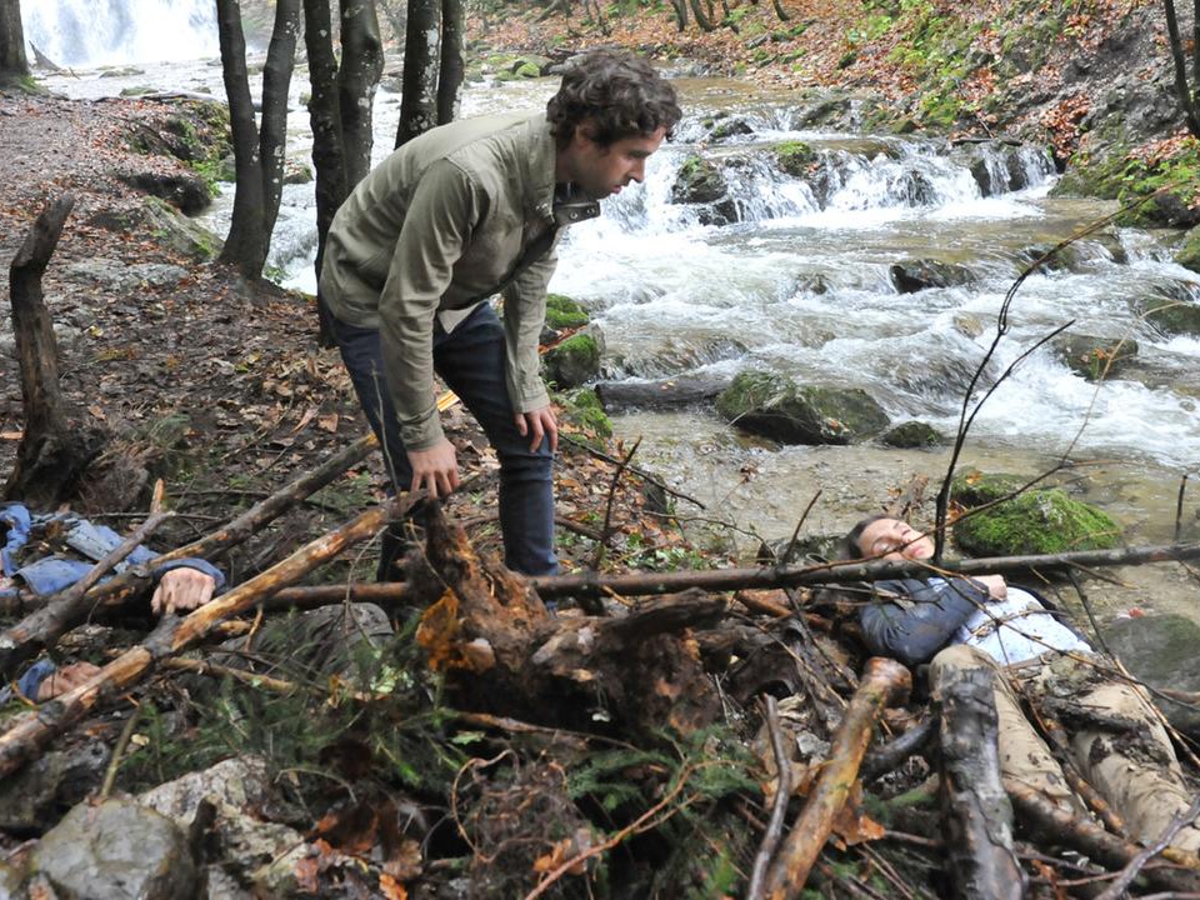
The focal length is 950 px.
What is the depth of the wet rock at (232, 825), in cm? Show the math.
Edges: (199, 771), (252, 878)
Actual size ≈ 26.7 cm
Apparent size = √((252 - 199)² + (878 - 771)²) = 119 px
Depth = focal length × actual size / apparent size = 950 × 26.7 / 119 = 213.2 cm
